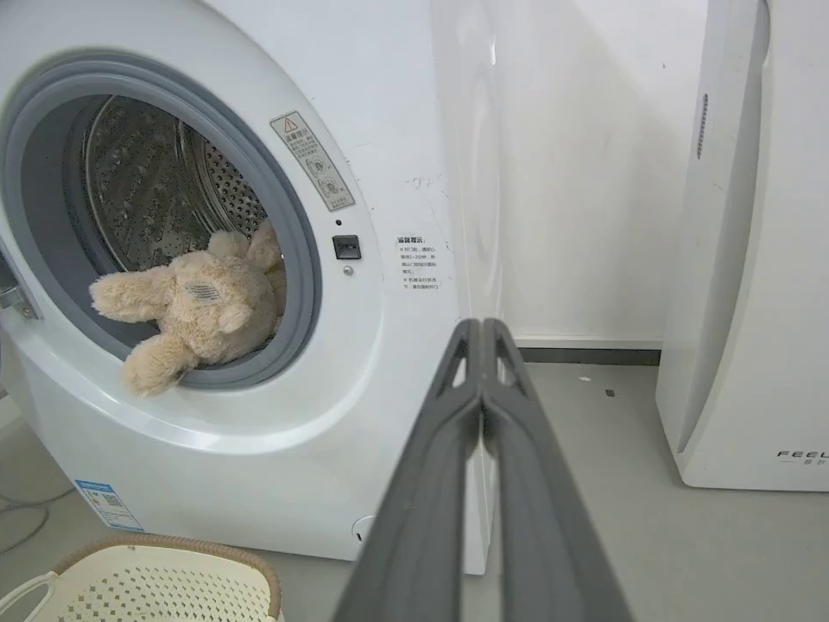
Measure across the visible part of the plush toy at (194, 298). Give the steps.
Real size: about 12.9 cm
Edge pixels: (178, 257), (219, 362)
Apparent size = sqrt((219 - 178)^2 + (362 - 257)^2) = 113 px
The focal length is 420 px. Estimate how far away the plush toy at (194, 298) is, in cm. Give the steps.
Depth = focal length * real size / apparent size = 420 * 12.9 / 113 = 47.9 cm
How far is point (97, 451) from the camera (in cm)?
54.9
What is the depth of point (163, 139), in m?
0.691
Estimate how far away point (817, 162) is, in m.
0.411
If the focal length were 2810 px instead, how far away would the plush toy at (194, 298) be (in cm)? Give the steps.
Depth = focal length * real size / apparent size = 2810 * 12.9 / 113 = 320.8 cm
